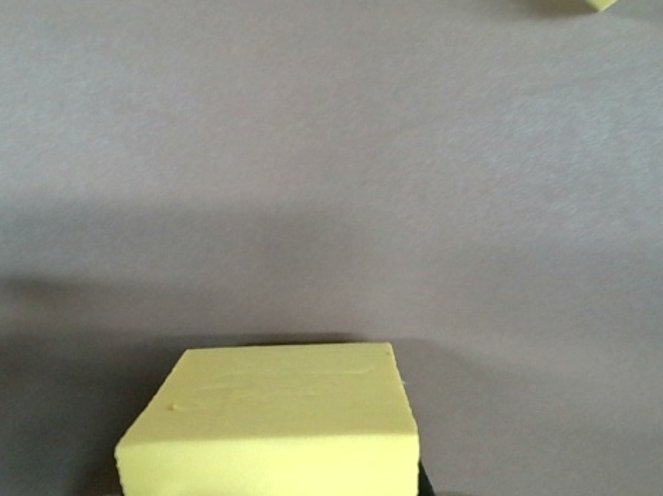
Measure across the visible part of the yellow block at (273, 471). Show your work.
Actual size: about 5.9 cm
Endpoints: (120, 471), (417, 471)
Apparent size = 417 - 120 = 297 px
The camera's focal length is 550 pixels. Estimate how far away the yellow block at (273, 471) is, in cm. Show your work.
Depth = focal length * actual size / apparent size = 550 * 5.9 / 297 = 10.9 cm
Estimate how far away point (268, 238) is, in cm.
18.5
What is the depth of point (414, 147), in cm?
17.9
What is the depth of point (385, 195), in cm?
18.1
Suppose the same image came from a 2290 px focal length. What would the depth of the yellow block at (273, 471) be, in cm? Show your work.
Depth = focal length * actual size / apparent size = 2290 * 5.9 / 297 = 45.5 cm
